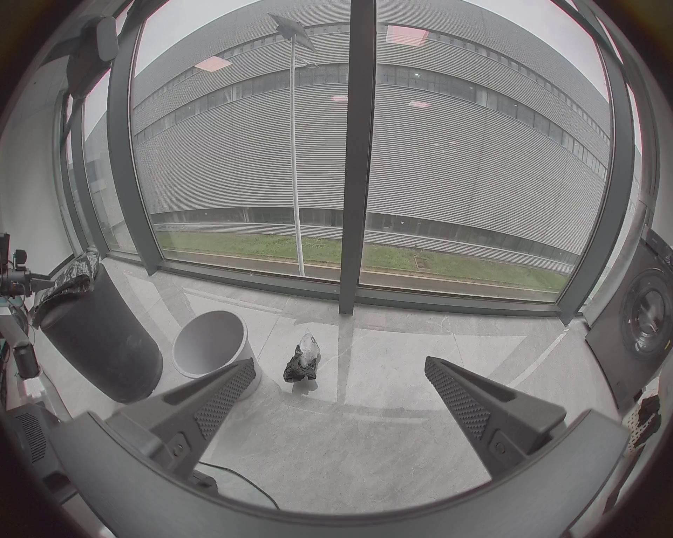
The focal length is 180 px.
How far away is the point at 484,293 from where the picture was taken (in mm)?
809

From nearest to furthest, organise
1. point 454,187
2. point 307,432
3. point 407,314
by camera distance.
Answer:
1. point 307,432
2. point 454,187
3. point 407,314

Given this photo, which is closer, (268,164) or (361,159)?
(361,159)

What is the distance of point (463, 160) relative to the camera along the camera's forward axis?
1.737 feet

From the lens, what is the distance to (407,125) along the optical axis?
50.5cm

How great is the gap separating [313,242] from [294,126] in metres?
0.49

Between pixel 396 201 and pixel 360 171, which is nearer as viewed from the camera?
pixel 360 171

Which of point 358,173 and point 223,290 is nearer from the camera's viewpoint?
point 358,173

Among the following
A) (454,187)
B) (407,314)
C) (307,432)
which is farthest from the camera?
(407,314)

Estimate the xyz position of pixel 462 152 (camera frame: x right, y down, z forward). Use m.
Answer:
(0.466, -0.433, 0.513)

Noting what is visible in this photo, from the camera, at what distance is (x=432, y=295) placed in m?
0.84

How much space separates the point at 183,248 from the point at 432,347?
60.30 inches

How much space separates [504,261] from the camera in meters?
0.71

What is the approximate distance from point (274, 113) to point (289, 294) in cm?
81.5

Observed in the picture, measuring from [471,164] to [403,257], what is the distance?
0.48m

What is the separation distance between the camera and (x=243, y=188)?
730 mm

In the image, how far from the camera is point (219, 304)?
82.0 cm

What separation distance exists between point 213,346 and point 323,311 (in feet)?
1.56

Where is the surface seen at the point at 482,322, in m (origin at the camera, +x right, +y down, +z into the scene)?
(0.732, 0.262, 0.741)

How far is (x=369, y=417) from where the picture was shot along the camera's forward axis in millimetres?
454

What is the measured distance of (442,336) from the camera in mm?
693

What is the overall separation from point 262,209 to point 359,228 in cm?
48.1

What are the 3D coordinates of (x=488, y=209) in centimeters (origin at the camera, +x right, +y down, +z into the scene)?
(64.5, -25.4, 61.1)
